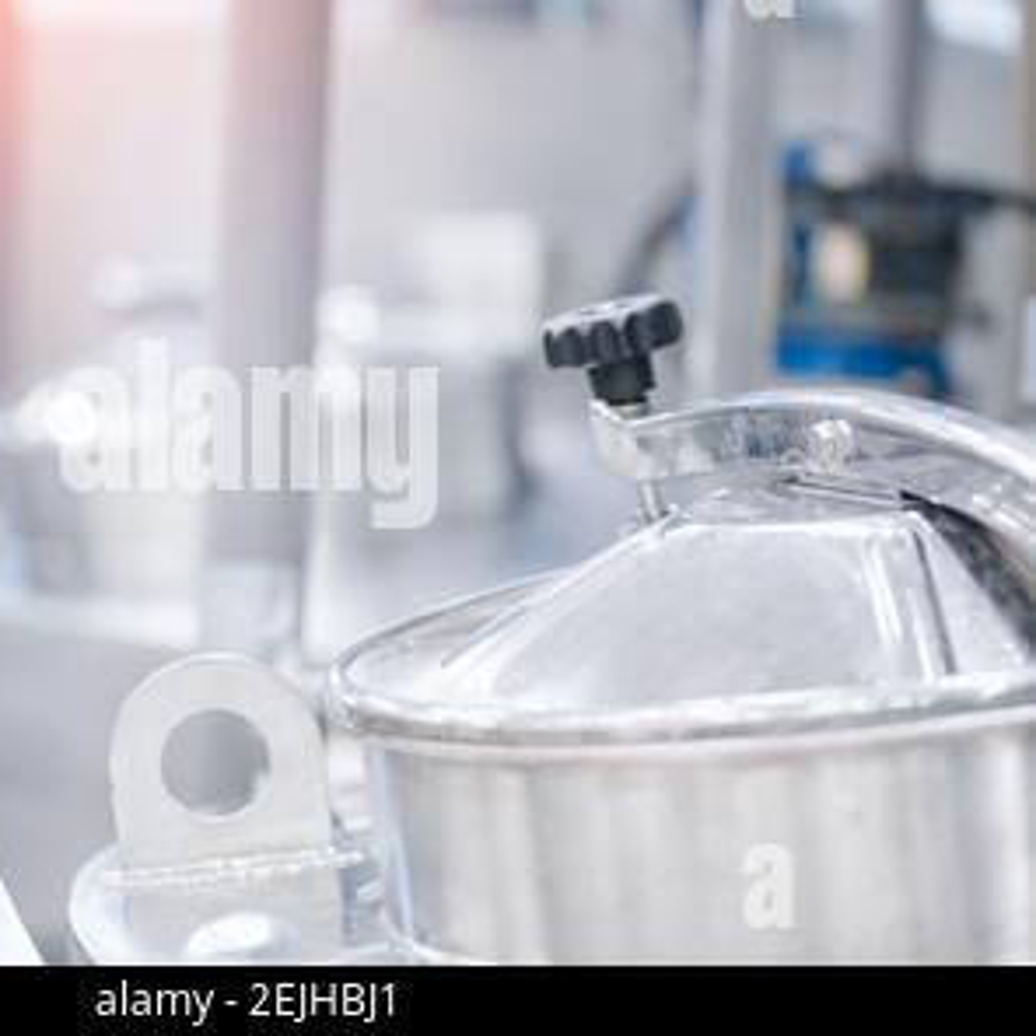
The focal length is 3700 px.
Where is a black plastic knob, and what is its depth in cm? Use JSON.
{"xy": [614, 344], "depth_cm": 140.1}
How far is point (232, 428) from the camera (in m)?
1.892
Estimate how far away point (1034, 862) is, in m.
1.281
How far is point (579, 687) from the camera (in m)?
1.308
